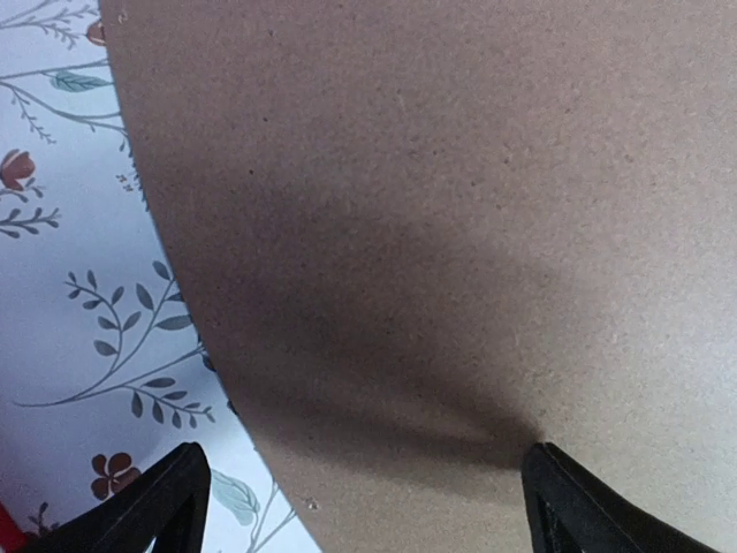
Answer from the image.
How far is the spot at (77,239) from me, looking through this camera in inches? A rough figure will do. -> 4 inches
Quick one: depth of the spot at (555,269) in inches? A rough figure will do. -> 3 inches
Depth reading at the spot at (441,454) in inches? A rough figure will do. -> 4 inches
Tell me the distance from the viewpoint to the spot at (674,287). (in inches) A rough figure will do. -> 3 inches
